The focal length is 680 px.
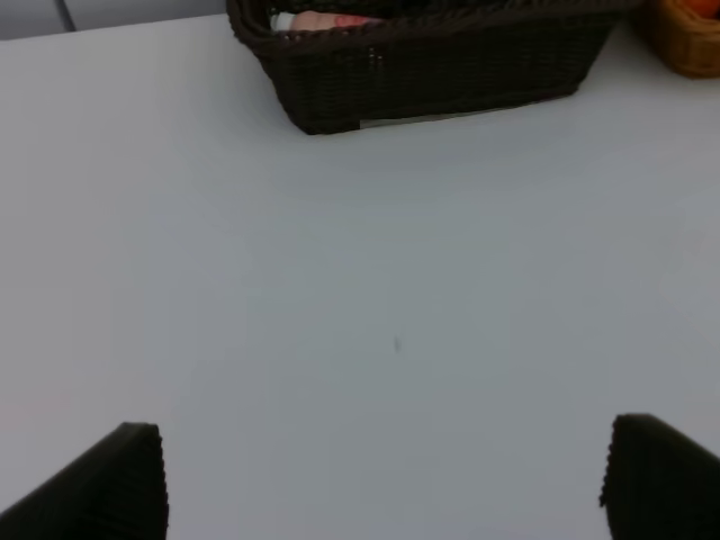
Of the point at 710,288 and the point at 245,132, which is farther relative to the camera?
the point at 245,132

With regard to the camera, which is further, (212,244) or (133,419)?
(212,244)

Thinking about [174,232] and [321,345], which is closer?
[321,345]

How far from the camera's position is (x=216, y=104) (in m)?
0.55

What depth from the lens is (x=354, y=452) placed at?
1.251ft

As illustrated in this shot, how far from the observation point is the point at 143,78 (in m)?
0.57

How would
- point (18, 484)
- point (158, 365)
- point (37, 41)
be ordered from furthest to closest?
point (37, 41) > point (158, 365) > point (18, 484)

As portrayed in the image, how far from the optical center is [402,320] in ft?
1.42

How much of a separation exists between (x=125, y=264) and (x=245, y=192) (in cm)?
9.8

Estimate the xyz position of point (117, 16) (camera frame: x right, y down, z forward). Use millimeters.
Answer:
(-228, -238, 656)

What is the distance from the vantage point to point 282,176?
509 millimetres

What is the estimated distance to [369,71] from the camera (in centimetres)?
48.9

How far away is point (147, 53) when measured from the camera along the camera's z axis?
1.943 feet

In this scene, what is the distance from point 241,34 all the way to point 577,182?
25.8 centimetres

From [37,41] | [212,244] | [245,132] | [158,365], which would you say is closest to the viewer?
[158,365]

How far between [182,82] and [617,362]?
39.8 centimetres

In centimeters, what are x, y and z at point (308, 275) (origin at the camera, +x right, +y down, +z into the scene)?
(-3.2, 0.6, 45.5)

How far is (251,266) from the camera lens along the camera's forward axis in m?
0.46

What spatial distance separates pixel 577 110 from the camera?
0.55m

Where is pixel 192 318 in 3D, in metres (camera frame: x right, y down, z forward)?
(-0.104, 0.033, 0.436)

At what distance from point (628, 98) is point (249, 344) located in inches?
14.20

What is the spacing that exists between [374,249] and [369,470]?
6.08 inches

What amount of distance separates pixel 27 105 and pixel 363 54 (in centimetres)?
28.2
